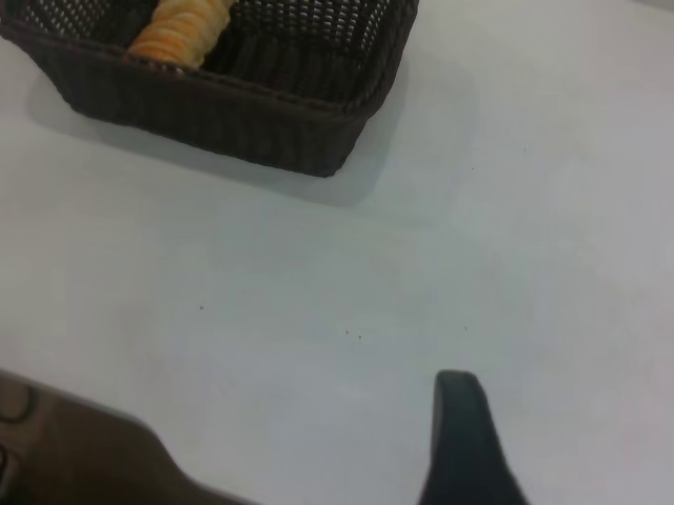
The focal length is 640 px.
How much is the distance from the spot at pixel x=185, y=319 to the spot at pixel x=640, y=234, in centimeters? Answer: ~37 cm
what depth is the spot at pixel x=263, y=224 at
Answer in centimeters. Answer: ~51 cm
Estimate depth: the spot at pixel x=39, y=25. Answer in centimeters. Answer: ~50 cm
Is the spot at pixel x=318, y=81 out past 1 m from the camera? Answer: nope
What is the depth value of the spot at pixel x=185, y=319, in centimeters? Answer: ~46 cm
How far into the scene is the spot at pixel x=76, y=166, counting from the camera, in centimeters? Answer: ~52 cm
